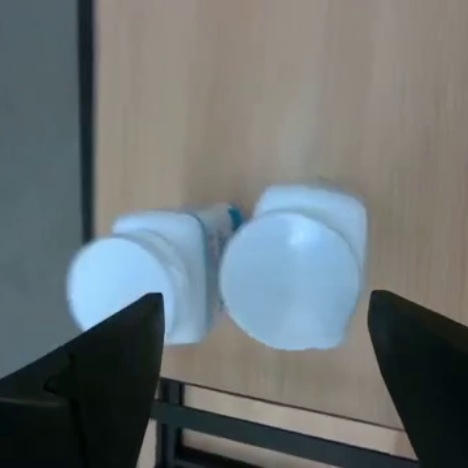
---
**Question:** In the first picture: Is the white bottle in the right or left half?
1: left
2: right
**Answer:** 1

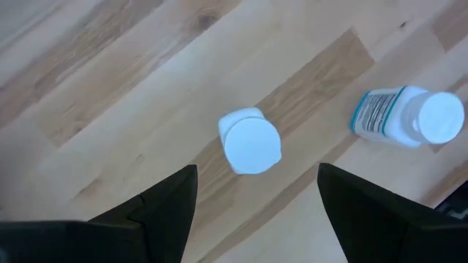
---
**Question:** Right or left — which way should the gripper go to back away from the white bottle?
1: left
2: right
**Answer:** 1

